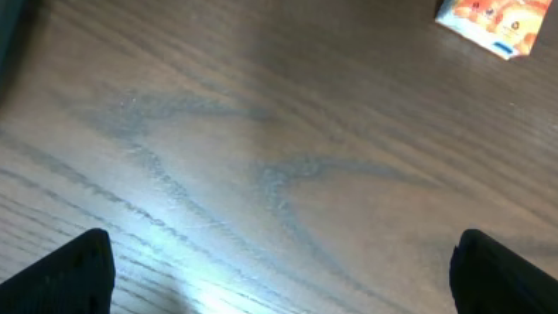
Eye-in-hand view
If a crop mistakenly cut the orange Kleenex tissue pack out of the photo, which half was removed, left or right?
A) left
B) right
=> B)
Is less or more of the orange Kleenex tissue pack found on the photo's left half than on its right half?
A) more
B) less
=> B)
